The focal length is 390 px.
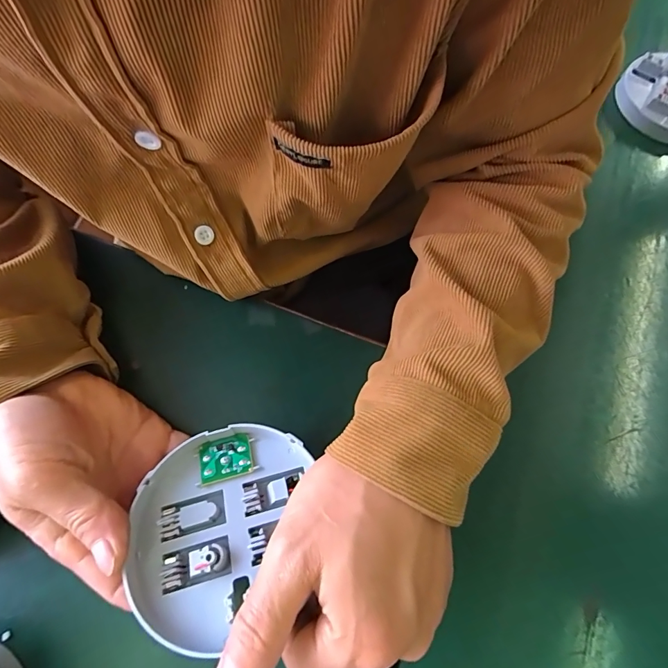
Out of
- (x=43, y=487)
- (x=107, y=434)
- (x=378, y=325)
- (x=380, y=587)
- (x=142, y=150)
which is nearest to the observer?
(x=380, y=587)

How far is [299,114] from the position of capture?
184 millimetres

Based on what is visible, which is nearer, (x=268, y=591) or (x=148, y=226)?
(x=268, y=591)

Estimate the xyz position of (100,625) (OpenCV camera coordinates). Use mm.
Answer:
(-142, 178, 239)

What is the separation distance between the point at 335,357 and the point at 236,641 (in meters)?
0.174

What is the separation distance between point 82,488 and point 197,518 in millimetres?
58

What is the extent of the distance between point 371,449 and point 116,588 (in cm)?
14.9

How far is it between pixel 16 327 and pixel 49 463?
9.2 centimetres

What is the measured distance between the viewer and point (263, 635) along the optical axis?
159 millimetres

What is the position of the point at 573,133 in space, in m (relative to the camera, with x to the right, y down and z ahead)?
(0.137, -0.114, 0.224)

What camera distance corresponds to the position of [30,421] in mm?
204

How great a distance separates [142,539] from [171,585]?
0.095 feet

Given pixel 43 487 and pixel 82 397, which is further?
pixel 82 397

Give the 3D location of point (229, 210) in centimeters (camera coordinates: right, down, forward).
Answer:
(-7.1, -8.4, 27.4)

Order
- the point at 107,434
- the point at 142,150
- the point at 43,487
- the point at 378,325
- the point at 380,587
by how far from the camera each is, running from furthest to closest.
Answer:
1. the point at 378,325
2. the point at 107,434
3. the point at 142,150
4. the point at 43,487
5. the point at 380,587

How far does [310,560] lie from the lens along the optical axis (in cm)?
16.5

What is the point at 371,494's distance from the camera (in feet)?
0.573

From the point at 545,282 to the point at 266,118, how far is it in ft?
0.558

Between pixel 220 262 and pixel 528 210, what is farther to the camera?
pixel 220 262

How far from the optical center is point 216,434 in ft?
0.769

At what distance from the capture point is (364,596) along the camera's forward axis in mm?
159

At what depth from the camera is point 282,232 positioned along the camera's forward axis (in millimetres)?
276

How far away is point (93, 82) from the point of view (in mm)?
167
